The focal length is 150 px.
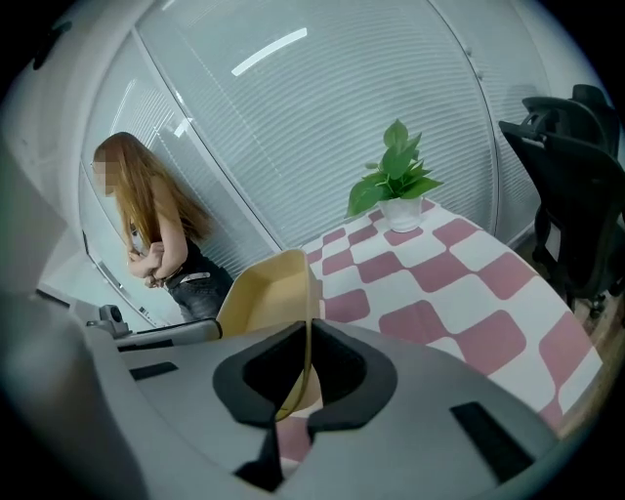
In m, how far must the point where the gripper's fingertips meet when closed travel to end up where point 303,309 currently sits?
0.050

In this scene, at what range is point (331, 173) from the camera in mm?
454

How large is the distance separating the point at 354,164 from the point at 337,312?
0.434 m

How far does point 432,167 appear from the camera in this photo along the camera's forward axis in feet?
1.288

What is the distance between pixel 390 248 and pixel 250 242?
530mm

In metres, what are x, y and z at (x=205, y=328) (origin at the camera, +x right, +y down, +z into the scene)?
(-0.096, 0.074, 0.106)

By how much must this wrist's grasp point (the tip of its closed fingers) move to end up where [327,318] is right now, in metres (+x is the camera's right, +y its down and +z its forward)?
(0.035, 0.078, 0.143)

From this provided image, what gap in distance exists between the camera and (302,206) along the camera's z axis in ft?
1.711

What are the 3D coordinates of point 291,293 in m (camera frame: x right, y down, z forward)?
(-0.024, 0.057, 0.171)

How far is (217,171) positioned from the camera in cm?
43.3

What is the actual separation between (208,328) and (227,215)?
0.544 meters

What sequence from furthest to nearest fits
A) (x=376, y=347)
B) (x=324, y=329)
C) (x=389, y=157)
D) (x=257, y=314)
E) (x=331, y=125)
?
(x=331, y=125) → (x=389, y=157) → (x=257, y=314) → (x=324, y=329) → (x=376, y=347)

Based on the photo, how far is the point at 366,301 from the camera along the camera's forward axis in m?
0.236

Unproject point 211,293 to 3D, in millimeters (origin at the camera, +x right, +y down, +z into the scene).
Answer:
(-416, 195, 527)

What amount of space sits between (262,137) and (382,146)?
0.389 m

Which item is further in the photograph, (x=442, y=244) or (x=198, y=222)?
(x=198, y=222)

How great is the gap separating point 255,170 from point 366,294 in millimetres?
504

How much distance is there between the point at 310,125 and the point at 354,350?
1.739ft

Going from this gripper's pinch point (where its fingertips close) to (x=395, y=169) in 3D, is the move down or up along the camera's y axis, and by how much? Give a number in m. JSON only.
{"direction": "up", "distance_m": 0.176}

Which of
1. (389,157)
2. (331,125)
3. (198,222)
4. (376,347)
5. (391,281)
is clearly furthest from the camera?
(198,222)

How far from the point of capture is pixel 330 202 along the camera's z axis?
0.506m

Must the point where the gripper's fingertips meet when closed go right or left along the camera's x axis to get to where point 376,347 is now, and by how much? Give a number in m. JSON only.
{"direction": "right", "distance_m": 0.041}

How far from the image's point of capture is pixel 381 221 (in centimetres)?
39.9

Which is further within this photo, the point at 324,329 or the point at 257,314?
the point at 257,314

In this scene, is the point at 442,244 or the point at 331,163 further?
the point at 331,163

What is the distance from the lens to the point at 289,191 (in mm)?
497

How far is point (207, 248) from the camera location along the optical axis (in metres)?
0.641
